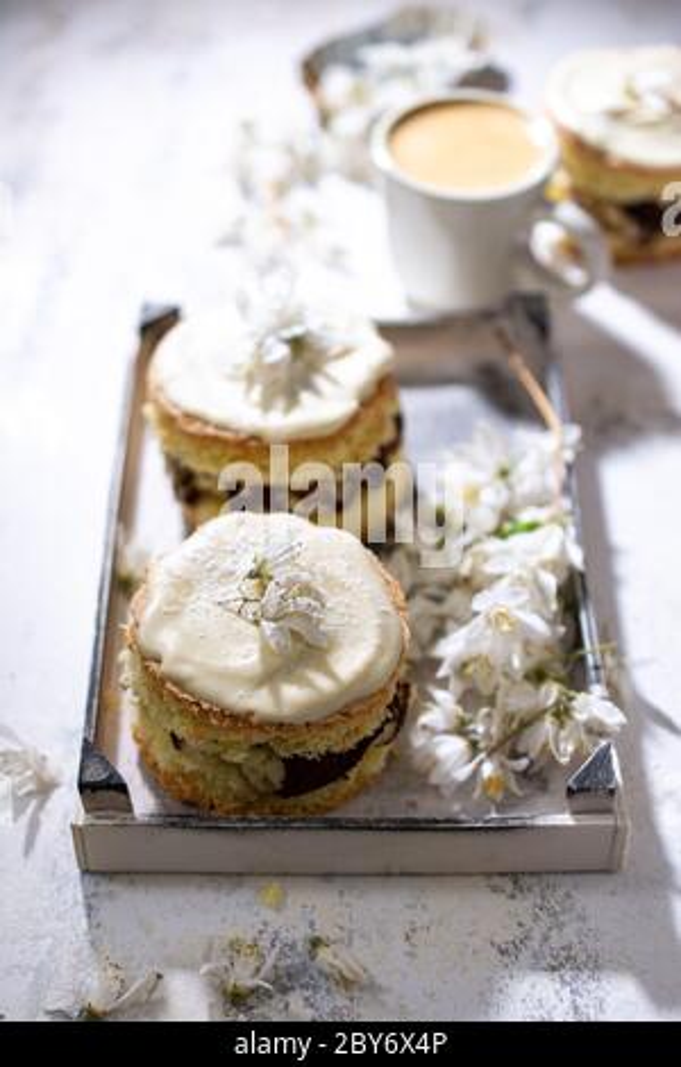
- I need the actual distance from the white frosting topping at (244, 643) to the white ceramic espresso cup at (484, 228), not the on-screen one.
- About 10.2 inches.
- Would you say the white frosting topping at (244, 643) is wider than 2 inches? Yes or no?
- yes
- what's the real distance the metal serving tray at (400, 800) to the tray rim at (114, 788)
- 3.7 inches or so.
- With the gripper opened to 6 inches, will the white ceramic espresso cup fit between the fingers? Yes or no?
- yes
